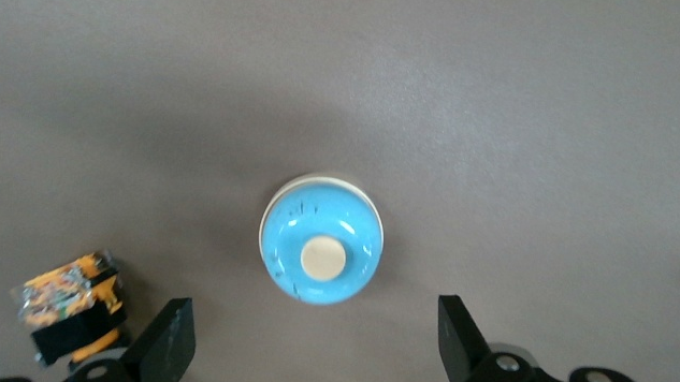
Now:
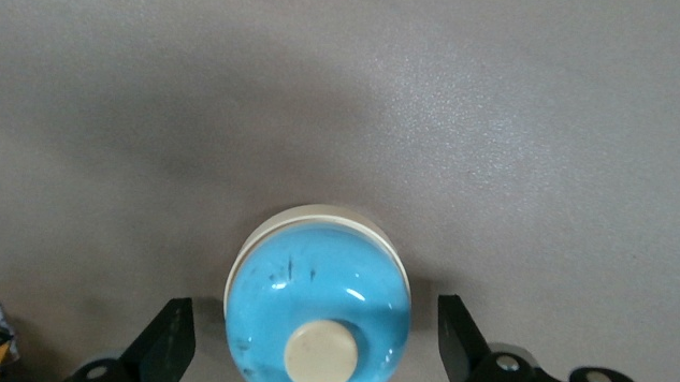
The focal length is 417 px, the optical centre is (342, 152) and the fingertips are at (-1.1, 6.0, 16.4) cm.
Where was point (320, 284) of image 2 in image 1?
[321, 216]
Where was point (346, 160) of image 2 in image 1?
[335, 142]
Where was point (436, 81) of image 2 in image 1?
[393, 85]
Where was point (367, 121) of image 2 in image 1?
[348, 115]
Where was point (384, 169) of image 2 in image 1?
[361, 146]
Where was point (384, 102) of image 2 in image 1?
[359, 102]
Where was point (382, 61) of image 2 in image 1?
[356, 75]
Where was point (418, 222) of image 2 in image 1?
[387, 182]
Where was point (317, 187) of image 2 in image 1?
[317, 160]
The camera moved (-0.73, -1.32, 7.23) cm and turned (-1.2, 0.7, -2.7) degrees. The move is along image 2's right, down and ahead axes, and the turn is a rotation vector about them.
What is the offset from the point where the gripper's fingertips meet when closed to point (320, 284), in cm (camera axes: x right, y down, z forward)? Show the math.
In image 1: (321, 216)
Lens distortion: small
Corrected for the turn = (321, 216) rotated by (1.2, -0.7, 2.7) degrees = (313, 206)
Shift in y = 206 - 284 = -78 px
Pixels from centre = 206 - 152 = 54 px
Depth = (focal length × move down - pixels from centre × move ahead) / shift = (417 × (-1.32) - 54 × 7.23) / (-78) = (-550.44 - 390.42) / (-78) = -940.86 / (-78) = 12.1 cm
Right of the camera = (x - centre x) × depth / focal length = (320 - 342) × 12.1 / 417 = -0.6 cm
Down from the camera = (y - centre y) × depth / focal length = (284 - 152) × 12.1 / 417 = 3.8 cm
From the fingertips = (right, down, depth) - fingertips = (-0.6, 3.8, 12.1) - (-1.1, 6.0, 16.4) = (0.5, -2.2, -4.3) cm
If I closed now, would that point be between the fingertips? no
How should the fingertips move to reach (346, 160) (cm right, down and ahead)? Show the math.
In image 1: (335, 142)
Lens distortion: small
Corrected for the turn = (335, 142) rotated by (1.2, -0.7, 2.7) degrees = (331, 133)
Shift in y = 133 - 160 = -27 px
Pixels from centre = 133 - 152 = -19 px
Depth = (focal length × move down - pixels from centre × move ahead) / shift = (417 × (-1.32) - (-19) × 7.23) / (-27) = (-550.44 - (-137.37)) / (-27) = -413.07 / (-27) = 15.3 cm
Right of the camera = (x - centre x) × depth / focal length = (346 - 342) × 15.3 / 417 = 0.1 cm
Down from the camera = (y - centre y) × depth / focal length = (160 - 152) × 15.3 / 417 = 0.3 cm
From the fingertips = (right, down, depth) - fingertips = (0.1, 0.3, 15.3) - (-1.1, 6.0, 16.4) = (1.2, -5.7, -1.1) cm
If I closed now, would that point be between the fingertips? no
